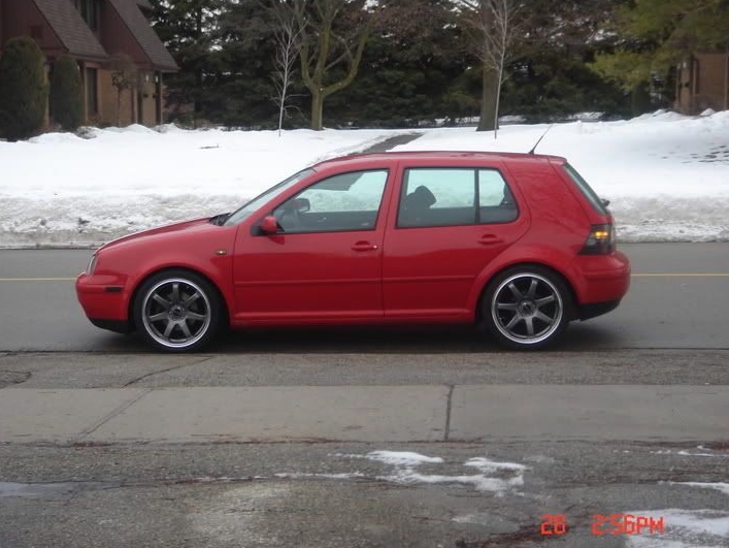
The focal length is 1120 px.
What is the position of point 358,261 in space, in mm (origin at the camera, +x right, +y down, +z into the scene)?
(-48, -95, 8617)

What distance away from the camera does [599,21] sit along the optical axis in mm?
46256

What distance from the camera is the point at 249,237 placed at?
342 inches

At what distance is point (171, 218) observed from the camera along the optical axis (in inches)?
655

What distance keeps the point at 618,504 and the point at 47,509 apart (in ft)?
8.44

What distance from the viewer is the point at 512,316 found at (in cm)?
863

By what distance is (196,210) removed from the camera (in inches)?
669

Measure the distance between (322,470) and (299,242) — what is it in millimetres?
3307

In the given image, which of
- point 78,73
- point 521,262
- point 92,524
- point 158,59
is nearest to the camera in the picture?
point 92,524

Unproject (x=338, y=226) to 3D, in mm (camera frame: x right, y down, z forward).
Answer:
(-201, -370, 8732)

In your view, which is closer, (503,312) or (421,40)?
(503,312)

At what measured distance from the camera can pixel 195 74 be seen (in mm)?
59681

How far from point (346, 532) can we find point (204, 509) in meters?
0.72

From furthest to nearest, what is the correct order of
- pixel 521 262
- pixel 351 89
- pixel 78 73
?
pixel 351 89 → pixel 78 73 → pixel 521 262

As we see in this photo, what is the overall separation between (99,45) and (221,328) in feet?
118

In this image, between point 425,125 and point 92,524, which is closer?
point 92,524

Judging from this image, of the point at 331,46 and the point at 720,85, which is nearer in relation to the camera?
the point at 720,85

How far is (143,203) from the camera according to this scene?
1708 cm

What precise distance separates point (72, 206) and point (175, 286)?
8891 mm

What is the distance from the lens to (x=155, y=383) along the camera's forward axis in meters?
7.68

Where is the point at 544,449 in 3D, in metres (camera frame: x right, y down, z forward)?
(0.94, 0.92, 5.87)

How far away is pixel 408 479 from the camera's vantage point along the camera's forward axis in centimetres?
541

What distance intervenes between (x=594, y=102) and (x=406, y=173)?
48.4m
